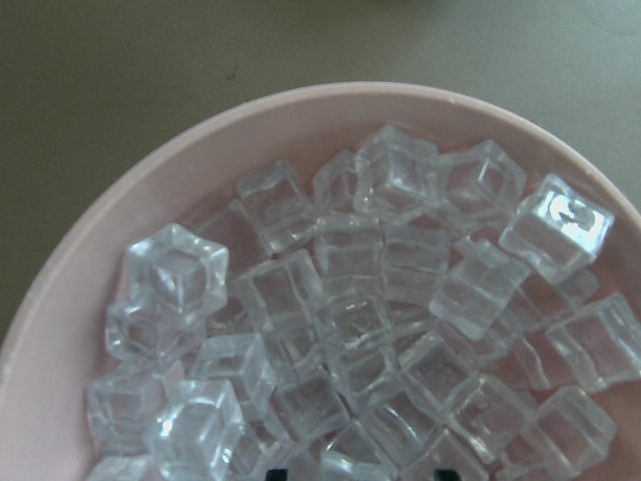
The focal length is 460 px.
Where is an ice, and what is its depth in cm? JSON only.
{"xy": [557, 230], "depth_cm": 14.5}
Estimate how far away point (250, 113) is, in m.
0.14
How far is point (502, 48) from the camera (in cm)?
25.5
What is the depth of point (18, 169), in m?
0.20
